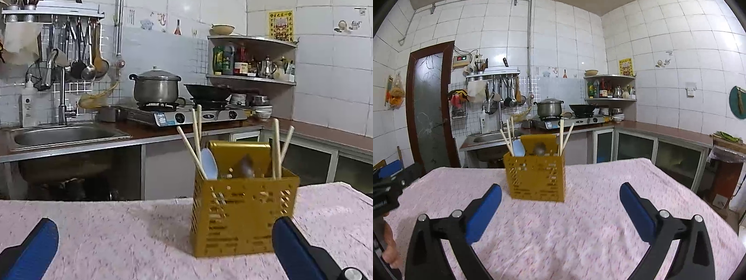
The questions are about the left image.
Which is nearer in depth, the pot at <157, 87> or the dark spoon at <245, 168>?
Looks like the dark spoon.
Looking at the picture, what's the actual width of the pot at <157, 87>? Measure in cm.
roughly 23.8 centimeters
